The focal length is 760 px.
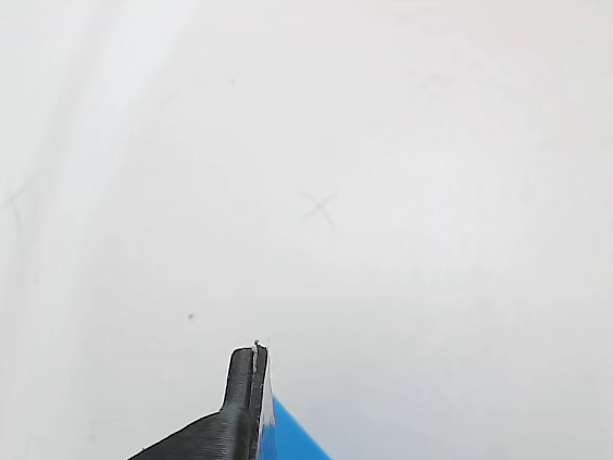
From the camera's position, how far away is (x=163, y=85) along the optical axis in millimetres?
265

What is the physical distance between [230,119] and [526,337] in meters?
0.124

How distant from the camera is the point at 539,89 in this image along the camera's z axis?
0.860 ft

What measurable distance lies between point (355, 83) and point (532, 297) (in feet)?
0.320

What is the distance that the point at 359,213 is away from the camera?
0.242 m

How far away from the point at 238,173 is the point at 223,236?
23 mm

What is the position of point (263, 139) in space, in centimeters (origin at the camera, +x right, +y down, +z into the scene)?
(-1.5, -3.1, 25.4)

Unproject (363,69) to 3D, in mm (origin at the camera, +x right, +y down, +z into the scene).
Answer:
(20, -58, 266)

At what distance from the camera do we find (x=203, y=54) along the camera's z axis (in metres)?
0.270

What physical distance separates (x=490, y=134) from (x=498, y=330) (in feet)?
0.233

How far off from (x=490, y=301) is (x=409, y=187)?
1.83 inches

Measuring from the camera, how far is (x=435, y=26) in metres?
0.274

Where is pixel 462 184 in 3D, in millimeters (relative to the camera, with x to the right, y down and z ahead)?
(52, -15, 246)

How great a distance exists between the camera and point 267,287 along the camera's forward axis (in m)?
0.231

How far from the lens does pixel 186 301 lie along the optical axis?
23.0cm

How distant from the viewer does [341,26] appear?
0.274 meters

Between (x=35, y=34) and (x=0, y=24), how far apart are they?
2.1cm

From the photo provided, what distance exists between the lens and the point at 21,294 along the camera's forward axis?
0.231 metres
